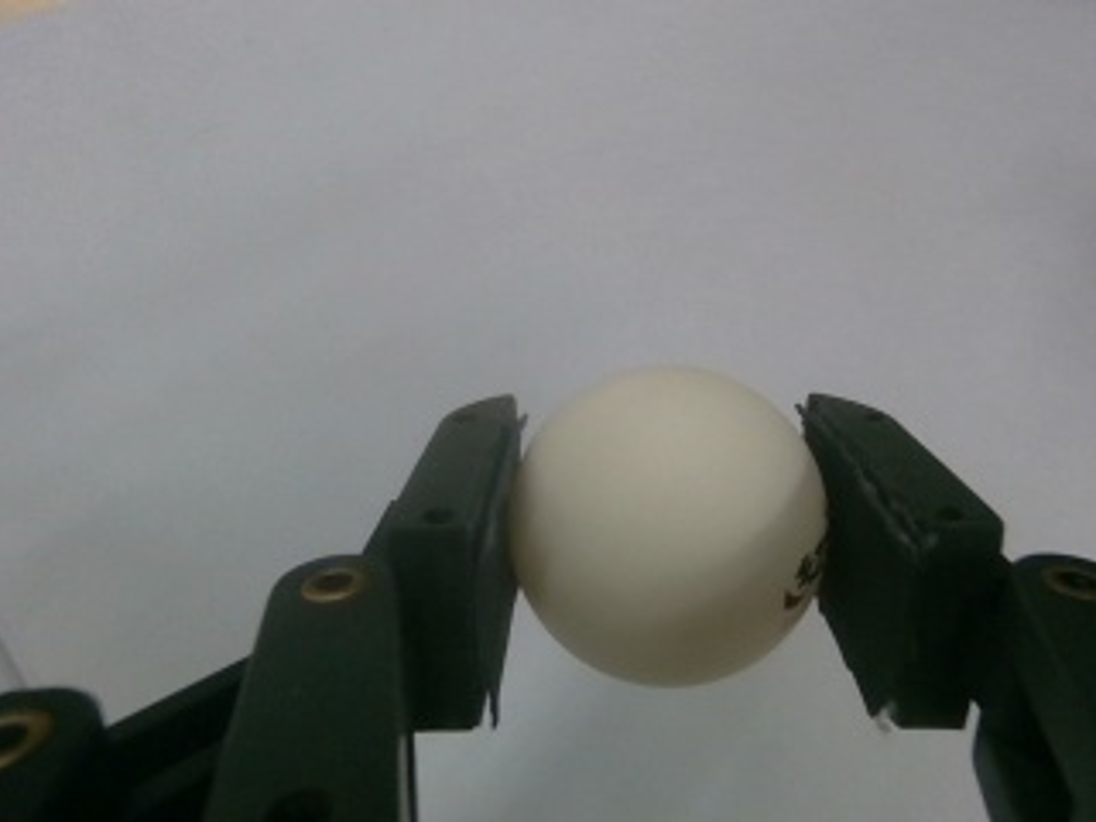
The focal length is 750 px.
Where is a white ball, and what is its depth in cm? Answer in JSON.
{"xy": [669, 522], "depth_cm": 7.2}
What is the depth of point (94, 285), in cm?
22.5
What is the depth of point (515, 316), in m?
0.25
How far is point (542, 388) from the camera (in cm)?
23.8
